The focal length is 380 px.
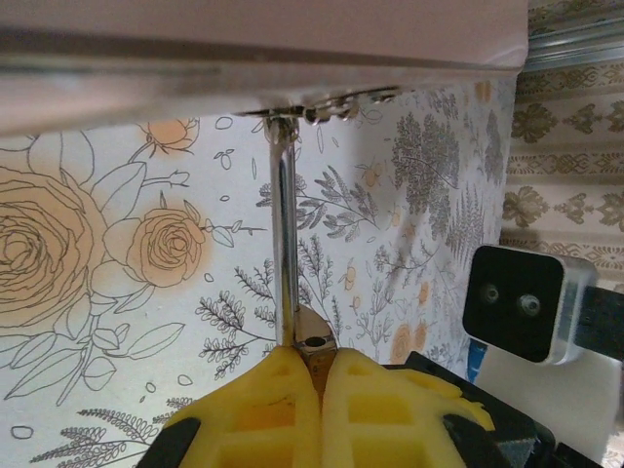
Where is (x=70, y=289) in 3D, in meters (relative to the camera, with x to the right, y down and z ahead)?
(-0.066, 0.015, 0.102)

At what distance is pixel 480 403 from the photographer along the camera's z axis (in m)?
0.135

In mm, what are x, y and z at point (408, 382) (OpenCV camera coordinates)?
(18, 29, 75)

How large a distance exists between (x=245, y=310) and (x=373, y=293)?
0.116 metres

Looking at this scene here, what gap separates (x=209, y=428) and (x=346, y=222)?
162 millimetres

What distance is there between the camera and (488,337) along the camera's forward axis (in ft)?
0.519

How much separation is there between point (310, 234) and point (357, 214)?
0.151ft

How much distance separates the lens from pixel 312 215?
188 mm

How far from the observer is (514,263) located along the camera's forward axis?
0.152 meters

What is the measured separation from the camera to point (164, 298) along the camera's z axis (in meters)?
0.125

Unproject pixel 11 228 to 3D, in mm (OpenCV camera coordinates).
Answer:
(-73, -1, 90)

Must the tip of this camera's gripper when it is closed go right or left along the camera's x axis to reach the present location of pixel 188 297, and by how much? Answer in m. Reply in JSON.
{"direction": "left", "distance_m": 0.046}

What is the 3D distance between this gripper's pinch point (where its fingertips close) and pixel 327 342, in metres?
0.009

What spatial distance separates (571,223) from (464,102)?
1.114ft

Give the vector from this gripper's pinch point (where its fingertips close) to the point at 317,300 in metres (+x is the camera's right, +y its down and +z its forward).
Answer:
(-0.001, 0.000, 0.103)

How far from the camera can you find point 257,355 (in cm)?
16.4

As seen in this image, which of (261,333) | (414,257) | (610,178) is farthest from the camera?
(610,178)

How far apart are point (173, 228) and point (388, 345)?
0.198m

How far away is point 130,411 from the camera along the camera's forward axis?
118 mm

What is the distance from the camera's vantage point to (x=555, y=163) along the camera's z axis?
0.605 meters

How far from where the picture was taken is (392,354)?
0.282 meters

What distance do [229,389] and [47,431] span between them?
0.064 meters

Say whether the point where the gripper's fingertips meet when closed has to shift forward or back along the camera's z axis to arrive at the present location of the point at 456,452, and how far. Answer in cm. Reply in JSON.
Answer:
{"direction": "back", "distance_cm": 4.0}

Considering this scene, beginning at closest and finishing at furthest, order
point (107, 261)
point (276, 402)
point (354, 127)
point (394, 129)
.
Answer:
point (276, 402) < point (107, 261) < point (354, 127) < point (394, 129)

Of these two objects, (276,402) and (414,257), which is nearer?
(276,402)

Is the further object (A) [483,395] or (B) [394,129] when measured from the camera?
(B) [394,129]

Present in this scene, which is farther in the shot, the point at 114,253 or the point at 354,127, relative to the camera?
the point at 354,127
